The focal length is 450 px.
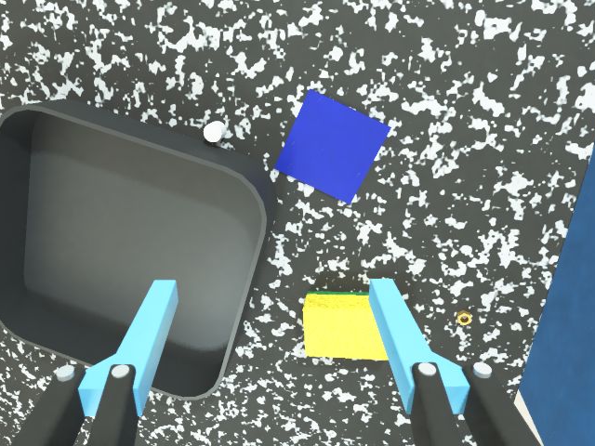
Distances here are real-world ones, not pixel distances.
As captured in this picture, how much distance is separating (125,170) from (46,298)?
218 millimetres

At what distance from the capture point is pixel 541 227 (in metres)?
0.450

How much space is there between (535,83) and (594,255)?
0.667 metres

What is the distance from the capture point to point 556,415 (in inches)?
39.22

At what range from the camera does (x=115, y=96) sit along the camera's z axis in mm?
462

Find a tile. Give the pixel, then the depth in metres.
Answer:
(331,146), 0.447 metres

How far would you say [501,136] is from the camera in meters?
0.426

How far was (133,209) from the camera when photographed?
0.502 metres

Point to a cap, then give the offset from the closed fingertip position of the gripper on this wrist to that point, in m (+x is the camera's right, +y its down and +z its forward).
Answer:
(215, 131), offset (-0.072, -0.116, 0.270)

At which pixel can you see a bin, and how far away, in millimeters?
[123,236], 516 millimeters

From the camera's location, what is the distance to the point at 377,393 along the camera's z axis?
54.5 cm

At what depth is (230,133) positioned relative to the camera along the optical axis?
18.07 inches

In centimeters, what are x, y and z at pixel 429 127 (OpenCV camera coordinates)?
(12.2, -8.9, 43.1)

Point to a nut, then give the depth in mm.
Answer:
[466,320], 492 mm

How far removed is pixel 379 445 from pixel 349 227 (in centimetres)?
29.3

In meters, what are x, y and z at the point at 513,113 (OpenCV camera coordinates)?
(0.193, -0.098, 0.418)

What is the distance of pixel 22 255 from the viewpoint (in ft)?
1.774

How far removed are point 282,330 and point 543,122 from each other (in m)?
0.341

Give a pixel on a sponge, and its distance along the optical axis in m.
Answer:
(341, 326), 0.476 m
